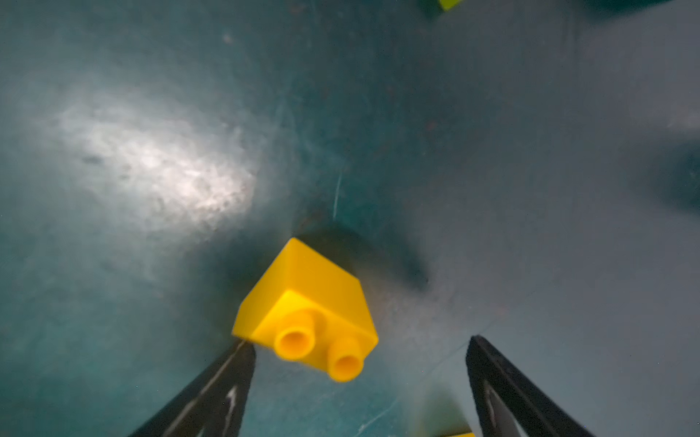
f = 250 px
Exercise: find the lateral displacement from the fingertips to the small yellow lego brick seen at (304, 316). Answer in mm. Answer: 13 mm left
